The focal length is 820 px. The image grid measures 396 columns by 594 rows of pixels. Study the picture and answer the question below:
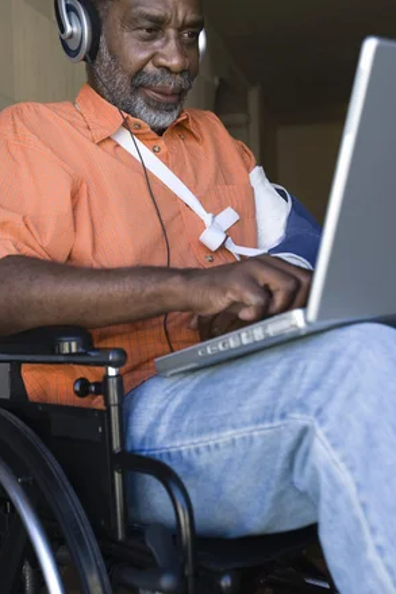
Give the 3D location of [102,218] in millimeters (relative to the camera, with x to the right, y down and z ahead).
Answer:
(-150, -124, 1285)

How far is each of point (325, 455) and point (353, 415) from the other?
0.17 feet

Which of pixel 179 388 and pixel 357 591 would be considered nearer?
pixel 357 591

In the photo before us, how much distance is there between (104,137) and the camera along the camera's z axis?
53.4 inches

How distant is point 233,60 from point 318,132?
516 centimetres

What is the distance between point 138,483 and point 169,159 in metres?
0.64

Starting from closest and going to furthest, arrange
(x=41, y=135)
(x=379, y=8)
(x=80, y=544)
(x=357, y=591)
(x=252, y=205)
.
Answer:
(x=357, y=591)
(x=80, y=544)
(x=41, y=135)
(x=252, y=205)
(x=379, y=8)

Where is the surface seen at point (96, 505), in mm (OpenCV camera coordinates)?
(-130, 268, 1045)

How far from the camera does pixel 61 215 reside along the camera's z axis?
47.4 inches

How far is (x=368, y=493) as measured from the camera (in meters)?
0.79

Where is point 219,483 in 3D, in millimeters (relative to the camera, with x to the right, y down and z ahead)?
(26, 224, 979)

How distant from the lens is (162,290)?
1.01 metres

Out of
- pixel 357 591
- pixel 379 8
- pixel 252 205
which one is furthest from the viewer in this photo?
pixel 379 8

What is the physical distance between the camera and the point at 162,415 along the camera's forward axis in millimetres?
1035

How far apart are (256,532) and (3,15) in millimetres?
2216

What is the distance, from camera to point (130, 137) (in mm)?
1392

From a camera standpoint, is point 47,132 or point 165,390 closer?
point 165,390

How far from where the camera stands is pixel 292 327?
0.80 metres

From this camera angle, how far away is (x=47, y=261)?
43.0 inches

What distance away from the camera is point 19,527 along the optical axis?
1.09m

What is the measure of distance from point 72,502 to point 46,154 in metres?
0.54

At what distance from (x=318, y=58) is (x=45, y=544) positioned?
24.6 feet

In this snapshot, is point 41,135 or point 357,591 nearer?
point 357,591
